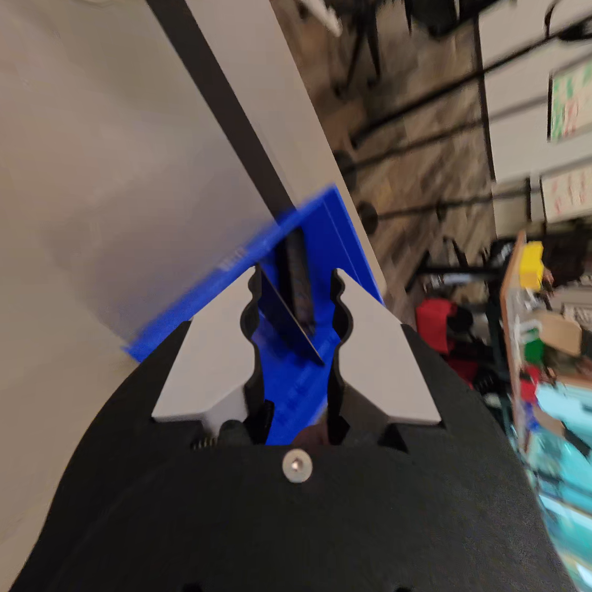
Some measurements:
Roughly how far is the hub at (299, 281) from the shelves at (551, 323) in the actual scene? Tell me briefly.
roughly 2.345 meters

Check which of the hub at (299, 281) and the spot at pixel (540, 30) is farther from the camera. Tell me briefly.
the spot at pixel (540, 30)

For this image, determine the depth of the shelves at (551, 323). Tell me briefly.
Somewhere near 1.806 meters.

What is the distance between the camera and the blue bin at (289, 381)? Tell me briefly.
Roughly 0.377 meters from the viewpoint.

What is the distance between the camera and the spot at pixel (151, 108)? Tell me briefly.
Approximately 0.269 meters.

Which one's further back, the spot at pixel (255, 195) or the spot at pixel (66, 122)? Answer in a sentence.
The spot at pixel (255, 195) sits farther back.

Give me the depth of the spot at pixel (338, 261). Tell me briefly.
Close to 0.402 meters.

